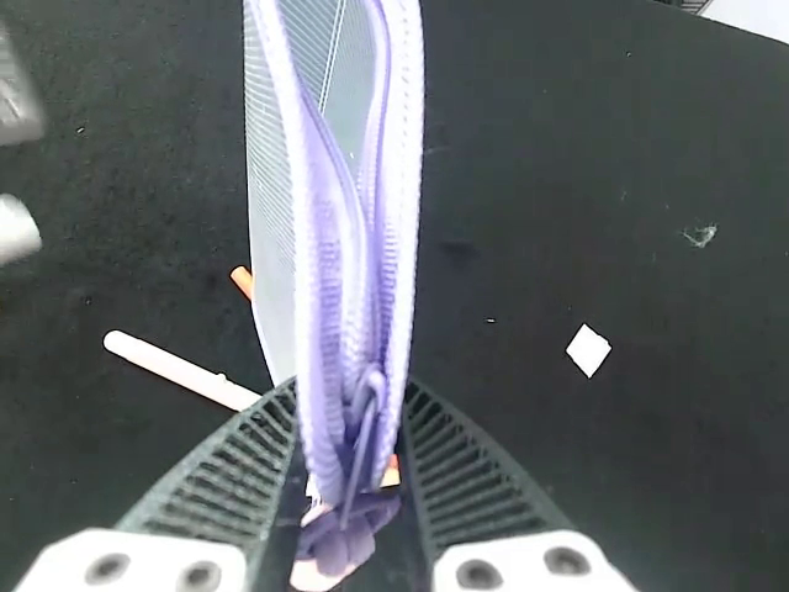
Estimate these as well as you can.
Operator: Please work out how wide the small white scrap at (588,350) is. Measure in inches. Just the number.
Robot: 0.8
